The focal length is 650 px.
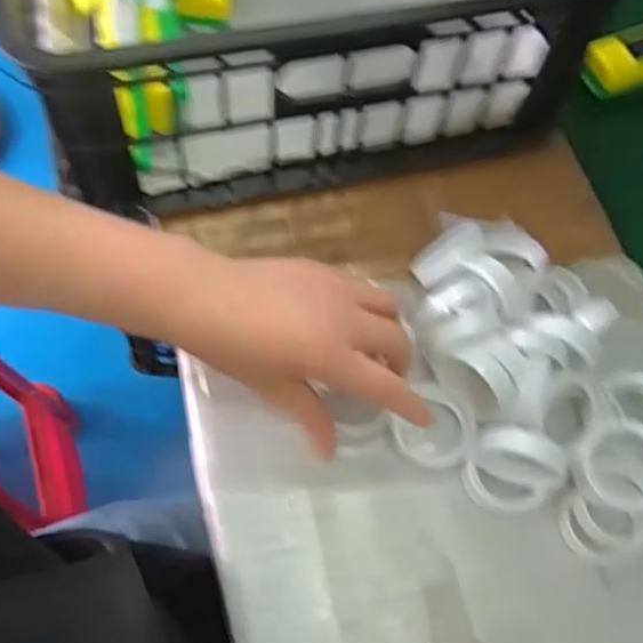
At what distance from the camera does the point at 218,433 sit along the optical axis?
0.40 m

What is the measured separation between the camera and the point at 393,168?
515 millimetres

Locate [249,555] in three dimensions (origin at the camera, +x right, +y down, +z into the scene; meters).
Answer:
(-0.043, 0.138, 0.365)

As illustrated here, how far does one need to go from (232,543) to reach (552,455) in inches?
7.53

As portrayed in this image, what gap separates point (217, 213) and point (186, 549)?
0.870 ft

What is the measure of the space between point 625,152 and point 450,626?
91.3 cm

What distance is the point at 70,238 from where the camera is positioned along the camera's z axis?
330 mm

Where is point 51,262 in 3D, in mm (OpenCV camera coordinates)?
(-134, -28, 326)

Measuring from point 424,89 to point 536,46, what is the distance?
78mm

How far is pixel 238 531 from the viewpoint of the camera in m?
0.37

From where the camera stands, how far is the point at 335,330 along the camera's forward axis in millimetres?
352

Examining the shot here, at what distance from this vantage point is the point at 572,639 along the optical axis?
0.36m

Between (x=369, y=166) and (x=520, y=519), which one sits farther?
(x=369, y=166)

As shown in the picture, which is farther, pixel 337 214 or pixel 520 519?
pixel 337 214

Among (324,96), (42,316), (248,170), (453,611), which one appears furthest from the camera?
(42,316)

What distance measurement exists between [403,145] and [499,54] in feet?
0.30

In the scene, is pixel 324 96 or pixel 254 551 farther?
pixel 324 96

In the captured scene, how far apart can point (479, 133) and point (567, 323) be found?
194 mm

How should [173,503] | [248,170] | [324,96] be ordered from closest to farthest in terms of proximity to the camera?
1. [324,96]
2. [248,170]
3. [173,503]

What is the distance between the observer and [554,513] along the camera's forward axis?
1.281 feet

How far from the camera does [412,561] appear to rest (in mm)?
373

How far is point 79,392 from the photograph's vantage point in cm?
113.9

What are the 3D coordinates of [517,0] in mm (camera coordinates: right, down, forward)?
(117, -189, 418)
